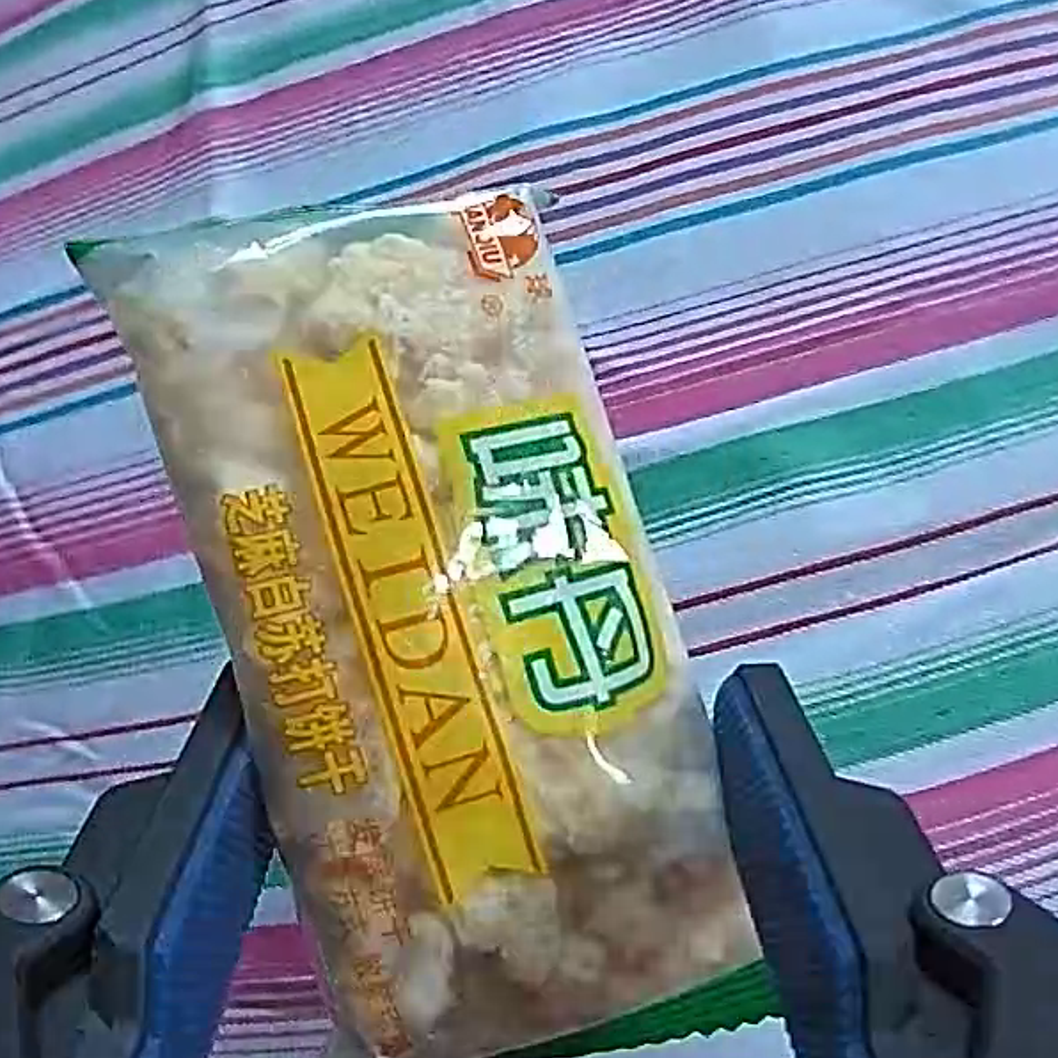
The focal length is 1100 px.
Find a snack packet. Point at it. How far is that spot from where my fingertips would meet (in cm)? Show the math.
Where the fingertips would meet: pixel (506, 701), depth ≈ 12.9 cm
Snack packet: pixel (480, 730), depth ≈ 10.7 cm
Forward = object depth − fingertip depth = 10.7 − 12.9 = -2.2 cm
Right of the fingertips ≈ -0.3 cm
Down from the fingertips ≈ -0.3 cm
Straight-line distance = √(forward² + right² + down²) = √((-2.2)² + (-0.3)² + (-0.3)²) = 2.2 cm
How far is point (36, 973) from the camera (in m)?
0.068
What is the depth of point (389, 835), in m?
0.103
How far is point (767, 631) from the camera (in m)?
0.164
